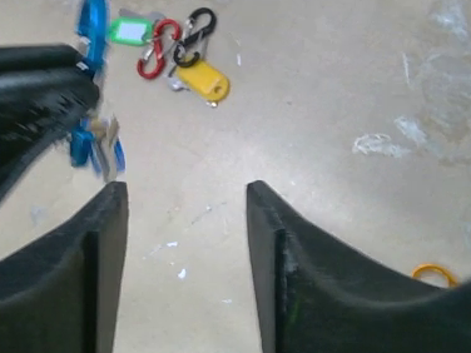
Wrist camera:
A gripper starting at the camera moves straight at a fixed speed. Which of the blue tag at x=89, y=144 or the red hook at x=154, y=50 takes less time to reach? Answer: the blue tag
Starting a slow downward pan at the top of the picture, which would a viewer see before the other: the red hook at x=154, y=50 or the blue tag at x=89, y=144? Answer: the red hook
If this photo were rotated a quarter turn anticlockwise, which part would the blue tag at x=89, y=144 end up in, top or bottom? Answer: bottom
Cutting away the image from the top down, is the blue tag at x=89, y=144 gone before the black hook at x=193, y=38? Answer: no
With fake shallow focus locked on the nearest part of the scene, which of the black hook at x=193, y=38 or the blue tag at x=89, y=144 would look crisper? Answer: the blue tag
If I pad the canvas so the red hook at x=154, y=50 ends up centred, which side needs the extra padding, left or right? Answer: left
